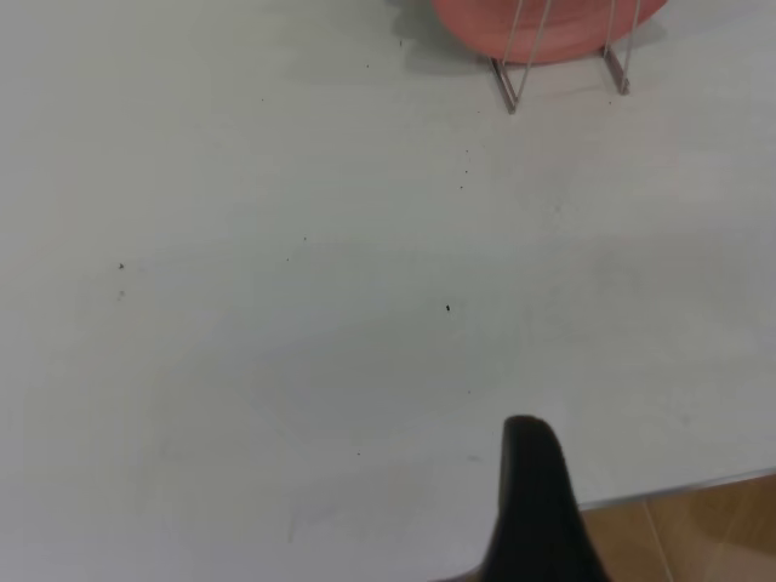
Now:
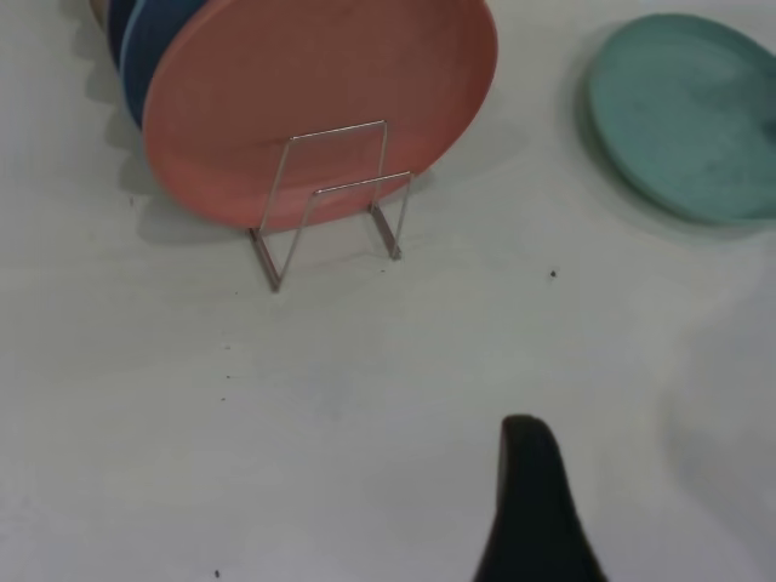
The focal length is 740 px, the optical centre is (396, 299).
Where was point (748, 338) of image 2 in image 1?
out of view
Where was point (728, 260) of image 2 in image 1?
out of view
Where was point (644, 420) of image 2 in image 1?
out of view
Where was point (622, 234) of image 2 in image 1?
out of view
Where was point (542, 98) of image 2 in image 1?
out of view
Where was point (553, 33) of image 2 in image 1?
out of view
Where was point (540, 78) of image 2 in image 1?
out of view
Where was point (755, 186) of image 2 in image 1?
out of view
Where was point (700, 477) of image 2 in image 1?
out of view
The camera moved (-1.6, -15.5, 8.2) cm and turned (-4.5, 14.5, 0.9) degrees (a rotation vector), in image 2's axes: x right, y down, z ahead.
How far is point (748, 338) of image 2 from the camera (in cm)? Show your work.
Match in image 1: out of view, so can't triangulate
Estimated depth ≈ 49.5 cm
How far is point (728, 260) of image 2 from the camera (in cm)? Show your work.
Match in image 1: out of view, so can't triangulate
Estimated depth ≈ 52.4 cm
